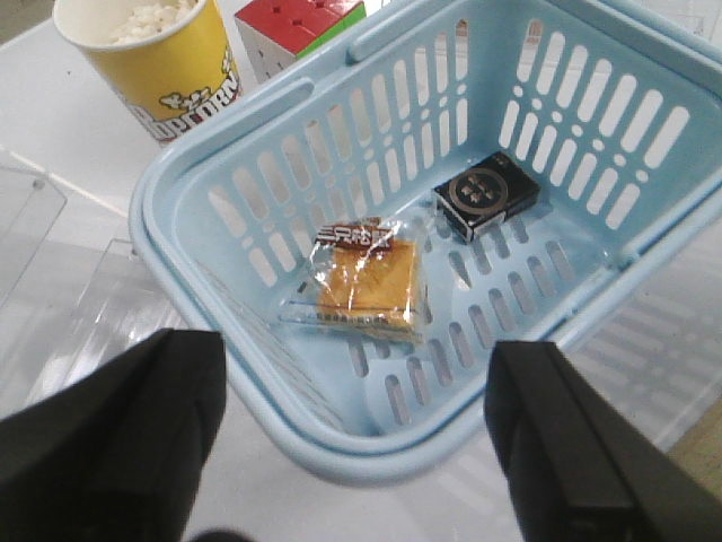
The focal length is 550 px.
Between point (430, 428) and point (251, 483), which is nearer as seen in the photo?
point (430, 428)

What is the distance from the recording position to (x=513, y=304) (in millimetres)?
435

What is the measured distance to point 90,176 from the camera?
22.12 inches

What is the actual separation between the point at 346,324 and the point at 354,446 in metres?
0.20

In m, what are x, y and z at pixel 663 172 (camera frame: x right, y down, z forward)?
(0.196, -0.048, 0.363)

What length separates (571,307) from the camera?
0.814ft

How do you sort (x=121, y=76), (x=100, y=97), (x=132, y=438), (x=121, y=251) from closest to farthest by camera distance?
(x=132, y=438)
(x=121, y=76)
(x=121, y=251)
(x=100, y=97)

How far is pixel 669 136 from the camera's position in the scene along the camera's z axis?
40.6 centimetres

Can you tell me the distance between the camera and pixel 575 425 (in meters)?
0.09

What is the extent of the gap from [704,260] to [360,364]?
28.6 centimetres

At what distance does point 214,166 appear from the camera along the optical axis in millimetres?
342

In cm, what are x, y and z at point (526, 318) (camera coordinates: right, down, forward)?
(12.7, 5.6, 42.8)

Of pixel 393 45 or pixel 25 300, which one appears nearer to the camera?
pixel 393 45

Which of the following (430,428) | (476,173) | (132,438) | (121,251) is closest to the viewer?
(132,438)

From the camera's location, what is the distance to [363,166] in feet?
1.44

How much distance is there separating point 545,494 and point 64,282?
1.685ft

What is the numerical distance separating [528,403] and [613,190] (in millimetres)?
363

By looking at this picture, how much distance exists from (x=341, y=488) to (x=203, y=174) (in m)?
0.23

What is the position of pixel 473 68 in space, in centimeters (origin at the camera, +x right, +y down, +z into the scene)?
(8.8, -14.1, 44.0)

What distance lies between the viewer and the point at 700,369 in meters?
0.40

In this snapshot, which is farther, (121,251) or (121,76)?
(121,251)

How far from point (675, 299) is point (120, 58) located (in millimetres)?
453

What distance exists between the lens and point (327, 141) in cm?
39.4
